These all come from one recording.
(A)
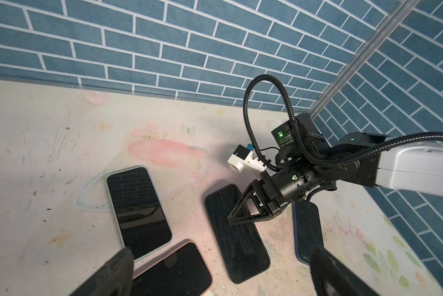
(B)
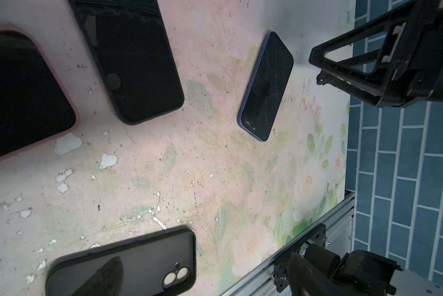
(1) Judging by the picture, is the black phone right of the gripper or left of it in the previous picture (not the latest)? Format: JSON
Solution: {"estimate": "right"}
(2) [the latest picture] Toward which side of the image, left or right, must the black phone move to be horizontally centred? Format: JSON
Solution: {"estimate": "right"}
